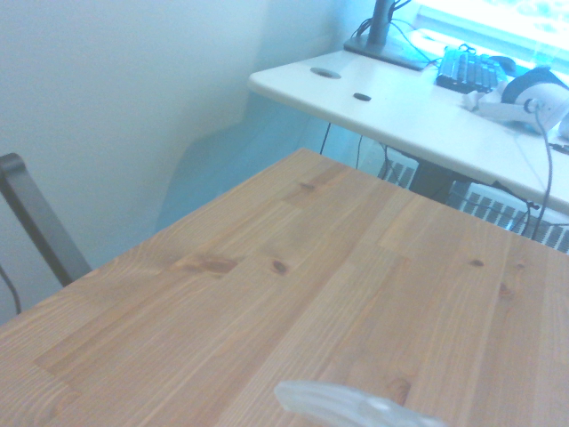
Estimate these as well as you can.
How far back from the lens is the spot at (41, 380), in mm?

That's 349 mm.

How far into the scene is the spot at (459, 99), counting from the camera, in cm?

Roughly 138.9 cm.

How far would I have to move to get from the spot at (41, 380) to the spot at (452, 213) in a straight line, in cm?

Looks like 55.9 cm.

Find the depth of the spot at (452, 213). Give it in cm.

It's roughly 73.7 cm from the lens.

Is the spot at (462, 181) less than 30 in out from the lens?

Nope

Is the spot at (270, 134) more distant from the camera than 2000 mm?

Nope

